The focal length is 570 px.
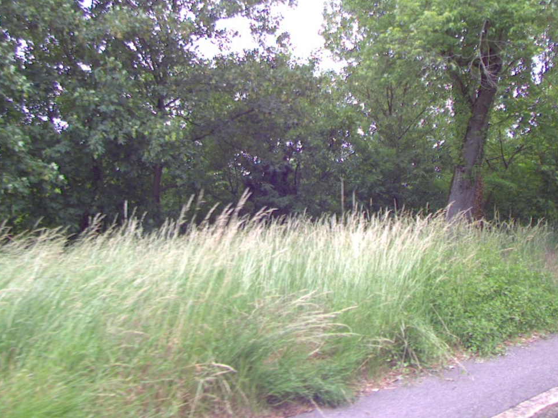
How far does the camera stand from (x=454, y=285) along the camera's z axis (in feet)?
20.5

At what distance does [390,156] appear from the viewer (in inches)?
930

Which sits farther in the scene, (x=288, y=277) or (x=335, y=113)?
(x=335, y=113)

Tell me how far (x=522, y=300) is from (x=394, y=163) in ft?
55.0

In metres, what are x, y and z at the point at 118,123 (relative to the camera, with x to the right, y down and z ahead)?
(-3.54, -1.82, 12.58)

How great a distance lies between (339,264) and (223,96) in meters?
15.8

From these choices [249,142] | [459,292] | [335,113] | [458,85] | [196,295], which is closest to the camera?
[459,292]

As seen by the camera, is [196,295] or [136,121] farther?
[136,121]

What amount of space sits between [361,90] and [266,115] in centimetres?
1199

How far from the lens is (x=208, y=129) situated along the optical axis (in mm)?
16079

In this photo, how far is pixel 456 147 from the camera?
12584 millimetres

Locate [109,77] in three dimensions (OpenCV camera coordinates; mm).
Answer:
(-3731, -2787, 12467)

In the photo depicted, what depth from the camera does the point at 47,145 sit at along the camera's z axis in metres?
14.1

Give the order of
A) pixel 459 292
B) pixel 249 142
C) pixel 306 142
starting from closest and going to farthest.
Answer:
pixel 459 292, pixel 249 142, pixel 306 142

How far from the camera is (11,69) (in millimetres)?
12717

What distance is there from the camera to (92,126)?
41.5 ft

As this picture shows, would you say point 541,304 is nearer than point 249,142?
Yes

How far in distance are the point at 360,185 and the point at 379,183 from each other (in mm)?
2991

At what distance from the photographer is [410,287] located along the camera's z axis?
21.6ft

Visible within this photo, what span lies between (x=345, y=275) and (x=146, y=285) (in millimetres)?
1791

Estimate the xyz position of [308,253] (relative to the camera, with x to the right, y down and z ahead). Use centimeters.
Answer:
(38, 54, 721)

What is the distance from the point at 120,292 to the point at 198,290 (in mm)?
1135

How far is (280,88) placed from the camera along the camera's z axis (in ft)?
54.8
